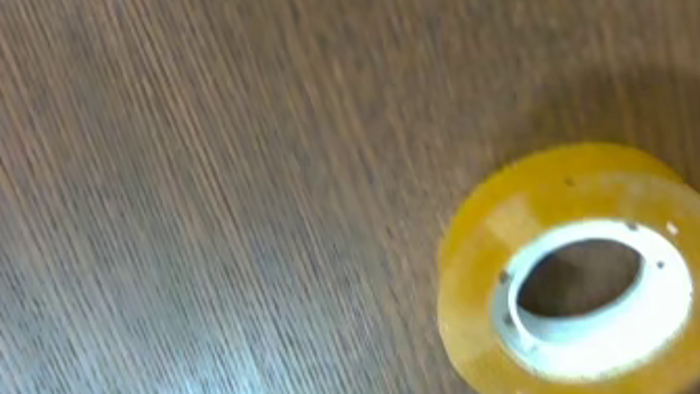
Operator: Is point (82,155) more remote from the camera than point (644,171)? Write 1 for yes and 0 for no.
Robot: 1
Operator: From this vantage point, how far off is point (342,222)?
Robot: 14.5 centimeters
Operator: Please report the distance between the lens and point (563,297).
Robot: 14.4 centimeters
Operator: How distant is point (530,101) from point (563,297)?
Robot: 4.4 centimeters
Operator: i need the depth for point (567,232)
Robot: 12.3 centimeters
